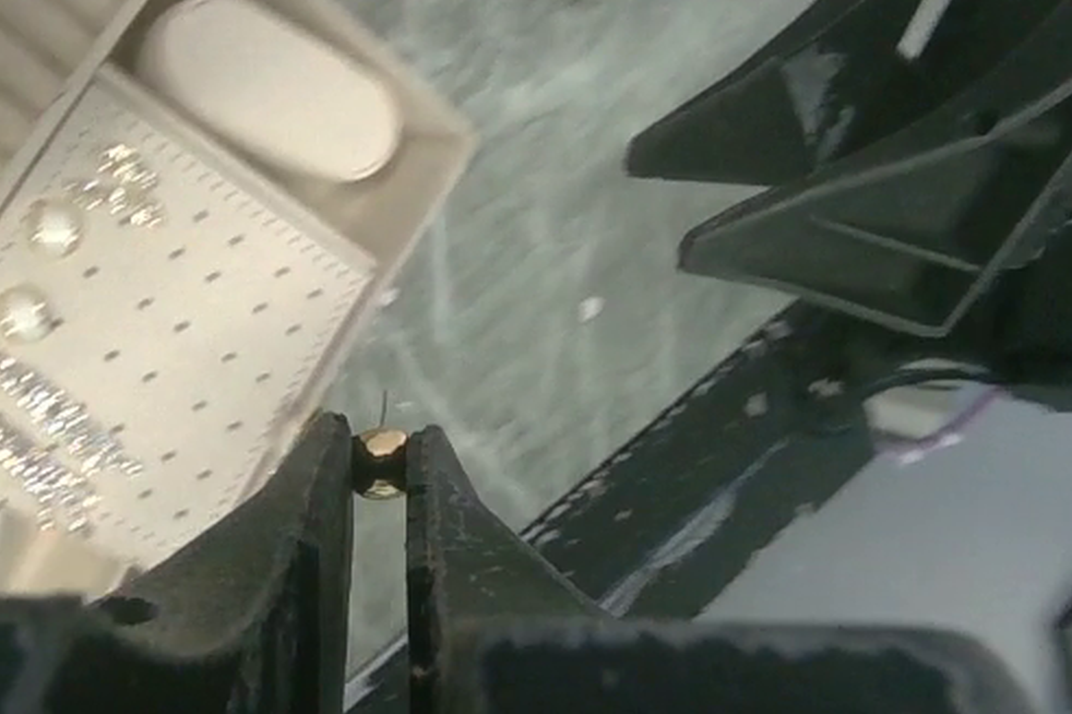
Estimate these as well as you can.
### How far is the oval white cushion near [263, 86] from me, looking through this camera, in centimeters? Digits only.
25

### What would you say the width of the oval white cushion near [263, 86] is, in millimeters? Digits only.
35

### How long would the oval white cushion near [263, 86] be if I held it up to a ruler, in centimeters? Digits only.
7

